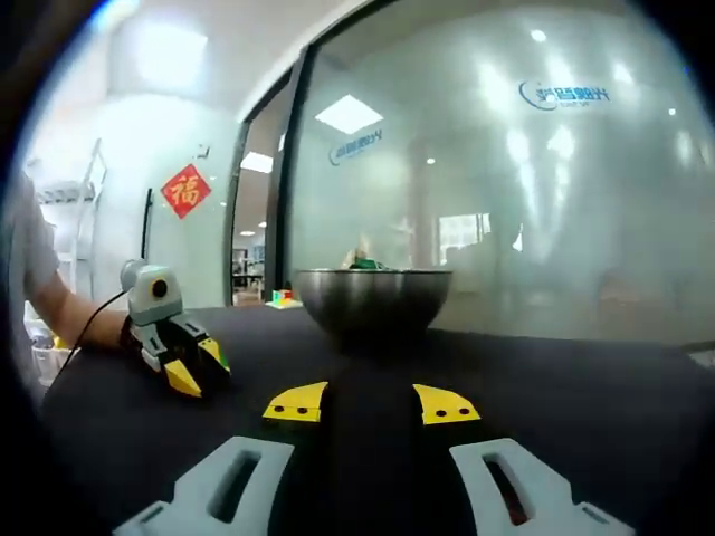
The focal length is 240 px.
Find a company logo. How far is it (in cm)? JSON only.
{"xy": [353, 147], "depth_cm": 69.0}
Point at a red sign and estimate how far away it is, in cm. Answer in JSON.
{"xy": [187, 189], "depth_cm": 134.1}
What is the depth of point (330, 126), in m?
0.78
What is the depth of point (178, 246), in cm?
133.6
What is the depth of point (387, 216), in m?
0.61
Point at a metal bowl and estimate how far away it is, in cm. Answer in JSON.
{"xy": [351, 302], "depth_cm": 30.8}
